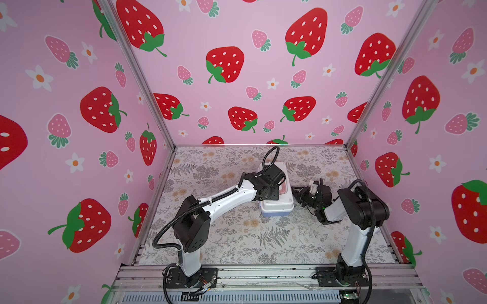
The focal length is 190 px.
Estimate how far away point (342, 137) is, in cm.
123.0
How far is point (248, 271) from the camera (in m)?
0.785
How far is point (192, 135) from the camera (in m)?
1.228
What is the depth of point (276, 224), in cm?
90.5
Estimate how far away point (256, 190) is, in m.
0.583
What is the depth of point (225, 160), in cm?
116.9
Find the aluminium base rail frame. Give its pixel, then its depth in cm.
(295, 275), 77.2 cm
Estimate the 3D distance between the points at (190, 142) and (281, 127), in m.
0.620
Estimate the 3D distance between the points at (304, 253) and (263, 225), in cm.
21.6
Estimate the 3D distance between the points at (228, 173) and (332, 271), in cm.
69.4
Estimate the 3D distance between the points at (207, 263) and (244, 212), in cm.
27.9
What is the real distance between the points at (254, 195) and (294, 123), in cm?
70.8
